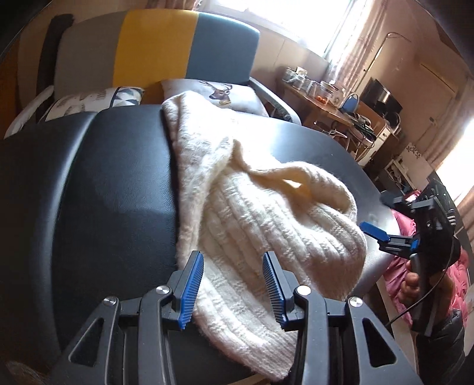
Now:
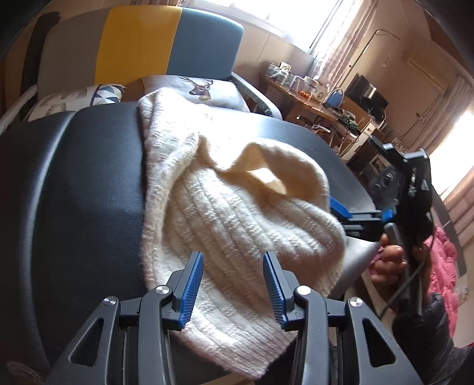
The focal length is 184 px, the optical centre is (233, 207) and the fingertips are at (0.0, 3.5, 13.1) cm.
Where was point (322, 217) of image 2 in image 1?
[348, 224]
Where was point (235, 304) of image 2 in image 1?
[266, 305]
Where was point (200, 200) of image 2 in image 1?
[236, 203]
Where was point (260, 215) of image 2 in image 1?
[294, 218]
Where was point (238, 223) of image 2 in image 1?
[274, 226]
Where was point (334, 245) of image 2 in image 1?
[357, 251]
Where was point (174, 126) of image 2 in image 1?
[203, 130]
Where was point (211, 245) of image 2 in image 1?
[246, 247]
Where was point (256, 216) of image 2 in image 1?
[290, 219]
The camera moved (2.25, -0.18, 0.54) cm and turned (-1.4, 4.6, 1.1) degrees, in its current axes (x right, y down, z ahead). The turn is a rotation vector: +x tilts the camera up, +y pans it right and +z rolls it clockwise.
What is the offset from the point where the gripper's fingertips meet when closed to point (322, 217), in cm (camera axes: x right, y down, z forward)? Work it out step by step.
In image 1: (348, 224)
Lens distortion: too large to triangulate
Estimated depth ≈ 21.2 cm
Right of the camera ≈ 11.2 cm
Down from the camera ≈ 1.2 cm
Offset = (right, down, depth) − fingertips = (11.2, 1.2, 21.2) − (0.0, 3.5, 13.1) = (11.2, -2.3, 8.1) cm
Would closing now pinch that exact spot? no
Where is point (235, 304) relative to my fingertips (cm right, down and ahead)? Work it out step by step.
In image 1: (266, 305)
Lens distortion: too large to triangulate
Estimated depth ≈ 18.1 cm
Right of the camera ≈ 0.2 cm
Down from the camera ≈ 10.5 cm
Offset = (right, down, depth) − fingertips = (0.2, 10.5, 18.1) − (0.0, 3.5, 13.1) = (0.2, 7.0, 5.0) cm
Would closing now pinch that exact spot? no
